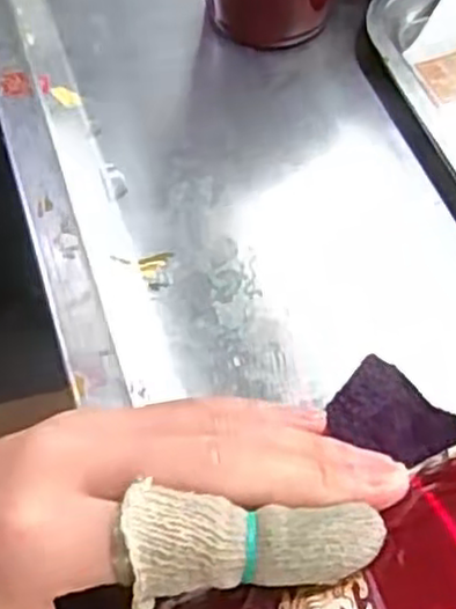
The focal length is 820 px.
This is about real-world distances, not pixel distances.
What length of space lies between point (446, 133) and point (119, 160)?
172 millimetres

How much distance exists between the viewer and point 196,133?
0.43 metres

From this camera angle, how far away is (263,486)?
0.767 ft

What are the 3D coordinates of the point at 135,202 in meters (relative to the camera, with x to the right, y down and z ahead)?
(-0.047, -0.053, 0.412)

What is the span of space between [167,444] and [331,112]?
0.25 m

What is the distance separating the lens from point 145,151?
0.42m

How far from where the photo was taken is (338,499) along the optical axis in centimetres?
23.4

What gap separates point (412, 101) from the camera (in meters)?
0.42

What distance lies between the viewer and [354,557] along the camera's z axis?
0.22 metres

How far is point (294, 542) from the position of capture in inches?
8.66

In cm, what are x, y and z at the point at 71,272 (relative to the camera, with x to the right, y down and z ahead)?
(-7.3, -1.6, 38.7)

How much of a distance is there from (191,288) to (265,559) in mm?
185

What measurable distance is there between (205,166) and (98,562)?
0.782 ft

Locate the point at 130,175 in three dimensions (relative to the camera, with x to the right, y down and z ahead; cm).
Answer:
(-5.1, -6.8, 41.8)

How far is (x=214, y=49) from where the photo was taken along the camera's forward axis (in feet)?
1.50

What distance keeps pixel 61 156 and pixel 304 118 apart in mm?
130

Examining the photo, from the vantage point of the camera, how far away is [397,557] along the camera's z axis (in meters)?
0.22

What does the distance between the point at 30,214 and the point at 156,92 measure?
0.10 metres
